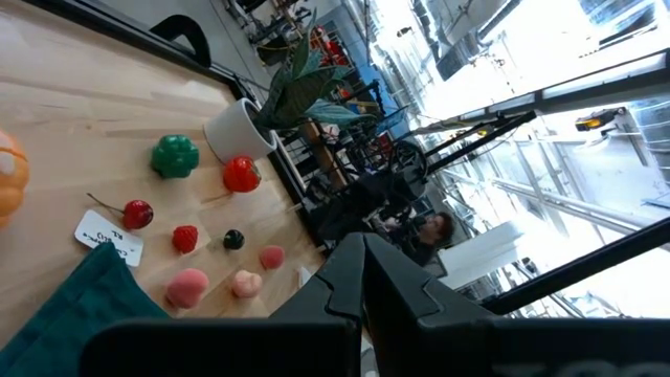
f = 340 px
Suppose the white tag @ <96, 230> leans over sideways onto the small red tomato @ <241, 171>. Which side of the white tag @ <96, 230> should be propped, left or right, camera's view?
Answer:
right
If paint floods the photo upward from the bottom, does the white tag @ <96, 230> stay clear of it longer than the small red tomato @ <241, 171>?
Answer:
no
In a left-right flipped copy of this picture, which side would the white tag @ <96, 230> be on relative to the small red tomato @ <241, 171>, left or right?
Answer:
right
